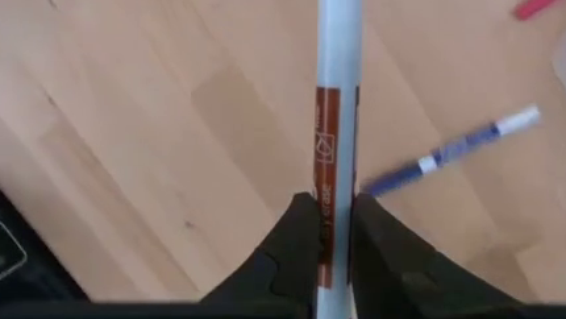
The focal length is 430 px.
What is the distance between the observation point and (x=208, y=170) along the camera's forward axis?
0.34 m

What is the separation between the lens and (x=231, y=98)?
1.067 ft

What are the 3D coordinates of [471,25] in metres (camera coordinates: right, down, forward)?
(0.132, -0.093, 0.290)

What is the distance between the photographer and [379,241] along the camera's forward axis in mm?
79

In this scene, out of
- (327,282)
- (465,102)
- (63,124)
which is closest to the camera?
(327,282)

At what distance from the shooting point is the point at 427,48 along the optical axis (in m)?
0.30

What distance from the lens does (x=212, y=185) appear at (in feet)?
1.13

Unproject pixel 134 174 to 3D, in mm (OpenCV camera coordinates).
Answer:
(-120, 12, 351)

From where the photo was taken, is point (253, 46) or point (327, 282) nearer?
point (327, 282)

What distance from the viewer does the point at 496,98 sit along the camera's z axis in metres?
0.30

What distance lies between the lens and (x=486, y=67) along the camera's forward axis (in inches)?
11.63

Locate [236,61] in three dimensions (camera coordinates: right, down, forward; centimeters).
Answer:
(-3.5, -7.4, 31.9)

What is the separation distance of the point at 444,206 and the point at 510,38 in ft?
0.42

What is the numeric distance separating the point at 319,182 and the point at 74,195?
32.6 cm

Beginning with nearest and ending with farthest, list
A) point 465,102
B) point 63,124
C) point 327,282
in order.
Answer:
point 327,282
point 465,102
point 63,124

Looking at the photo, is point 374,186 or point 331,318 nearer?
point 331,318

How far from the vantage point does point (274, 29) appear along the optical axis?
0.31 metres

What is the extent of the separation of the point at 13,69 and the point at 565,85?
420 mm

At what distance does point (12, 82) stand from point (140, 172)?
127mm

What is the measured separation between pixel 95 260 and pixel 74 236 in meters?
0.03

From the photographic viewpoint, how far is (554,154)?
30.2 centimetres

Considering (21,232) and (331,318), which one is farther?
(21,232)

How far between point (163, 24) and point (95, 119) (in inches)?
3.77
